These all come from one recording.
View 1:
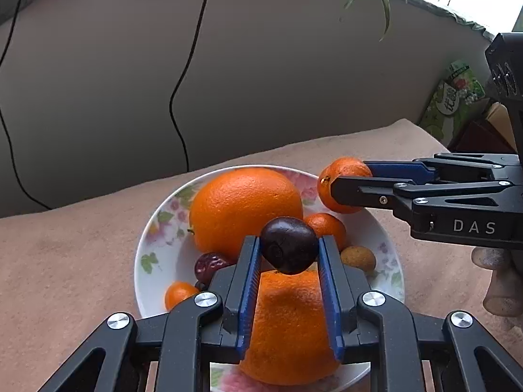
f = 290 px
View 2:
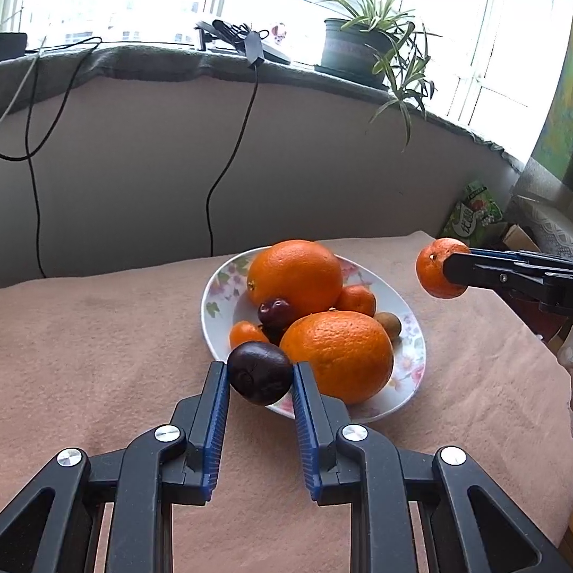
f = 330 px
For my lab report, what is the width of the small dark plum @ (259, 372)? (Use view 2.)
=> 2.5 centimetres.
